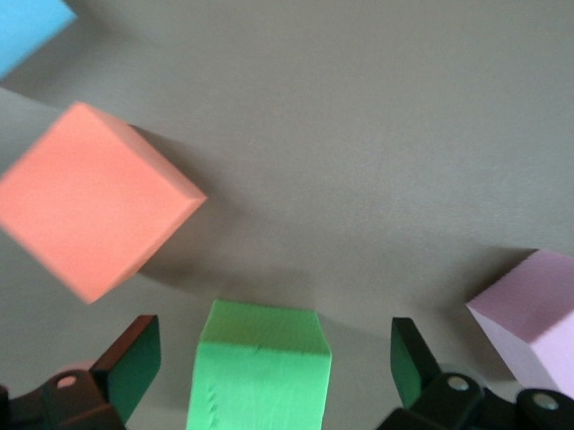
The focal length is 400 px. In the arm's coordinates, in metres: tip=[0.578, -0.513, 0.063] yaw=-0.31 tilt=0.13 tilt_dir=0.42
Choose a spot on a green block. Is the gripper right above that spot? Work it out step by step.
Green block: pixel (261, 369)
Spot straight below the gripper: (271, 297)
Error right in the image ≈ -0.006 m
Error up in the image ≈ -0.017 m
Image right, in the arm's axes = (cos(yaw), sin(yaw)) = (cos(-0.31), sin(-0.31)) = (0.952, -0.305)
Image up, in the arm's axes = (-sin(yaw), cos(yaw)) = (0.305, 0.952)
Move = error right * image right + error up * image up = -0.006 * (0.952, -0.305) + (-0.017) * (0.305, 0.952) = (-0.011, -0.014) m
New position = tip + move = (0.578, -0.513) + (-0.011, -0.014) = (0.567, -0.527) m
Length of the move = sqrt((-0.011)^2 + (-0.014)^2) = 0.018 m
Lined up (within 0.02 m)? 0.018 < 0.02, so yes
